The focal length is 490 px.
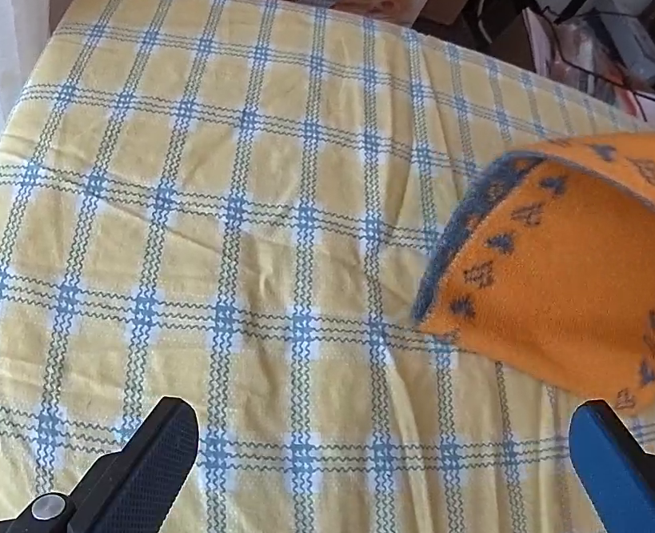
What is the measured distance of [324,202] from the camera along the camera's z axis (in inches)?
8.15

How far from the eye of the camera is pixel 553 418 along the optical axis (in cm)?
19.3

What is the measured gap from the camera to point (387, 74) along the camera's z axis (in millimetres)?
254

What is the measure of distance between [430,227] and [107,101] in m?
0.158

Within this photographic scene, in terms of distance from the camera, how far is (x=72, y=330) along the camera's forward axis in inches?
6.14

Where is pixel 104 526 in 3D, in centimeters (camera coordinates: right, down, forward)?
(-3.9, 4.3, 6.9)

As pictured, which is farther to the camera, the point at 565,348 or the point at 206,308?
the point at 565,348

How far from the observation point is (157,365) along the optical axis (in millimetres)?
160

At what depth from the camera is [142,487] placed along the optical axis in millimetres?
84

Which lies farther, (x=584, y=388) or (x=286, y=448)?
(x=584, y=388)

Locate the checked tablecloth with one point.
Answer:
[267, 249]

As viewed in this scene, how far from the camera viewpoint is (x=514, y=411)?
19.1 centimetres

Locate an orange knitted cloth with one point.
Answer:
(587,265)

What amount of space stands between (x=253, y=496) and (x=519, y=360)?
0.121m

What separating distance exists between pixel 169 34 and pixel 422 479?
23.6cm

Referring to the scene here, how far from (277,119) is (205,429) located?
0.138 meters

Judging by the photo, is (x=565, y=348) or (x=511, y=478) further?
(x=565, y=348)

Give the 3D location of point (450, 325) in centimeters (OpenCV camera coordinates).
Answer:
(4.9, 2.4, 19.4)

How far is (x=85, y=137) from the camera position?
0.616ft
